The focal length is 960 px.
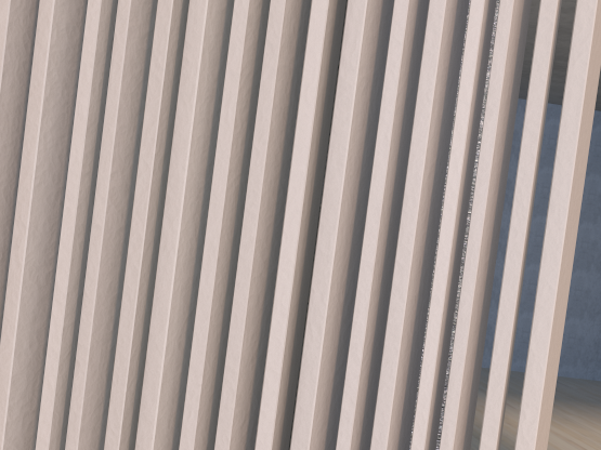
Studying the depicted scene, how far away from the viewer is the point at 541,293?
0.75 m

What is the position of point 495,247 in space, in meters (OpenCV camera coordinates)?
(0.16, 0.02, 0.79)

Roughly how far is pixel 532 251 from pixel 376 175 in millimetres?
9345

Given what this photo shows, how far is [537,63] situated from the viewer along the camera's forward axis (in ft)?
2.45

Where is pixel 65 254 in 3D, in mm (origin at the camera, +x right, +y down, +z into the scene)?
(-172, 22, 711)

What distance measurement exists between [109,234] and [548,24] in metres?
0.37

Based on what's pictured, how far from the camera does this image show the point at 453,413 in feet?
2.42

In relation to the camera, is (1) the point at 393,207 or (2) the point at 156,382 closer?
(2) the point at 156,382

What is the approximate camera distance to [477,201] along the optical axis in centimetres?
74

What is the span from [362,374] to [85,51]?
0.32 metres

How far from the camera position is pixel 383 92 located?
2.42 feet

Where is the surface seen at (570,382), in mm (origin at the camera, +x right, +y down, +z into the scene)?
(2672, 1558, 9346)

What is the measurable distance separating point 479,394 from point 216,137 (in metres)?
7.18

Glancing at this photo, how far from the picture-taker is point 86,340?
0.71m

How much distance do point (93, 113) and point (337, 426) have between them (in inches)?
12.2

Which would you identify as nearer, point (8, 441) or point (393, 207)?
point (8, 441)

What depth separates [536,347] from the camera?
746mm

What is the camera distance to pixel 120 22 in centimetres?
72

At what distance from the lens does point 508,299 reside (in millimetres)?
742

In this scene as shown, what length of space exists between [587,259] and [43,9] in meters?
9.66
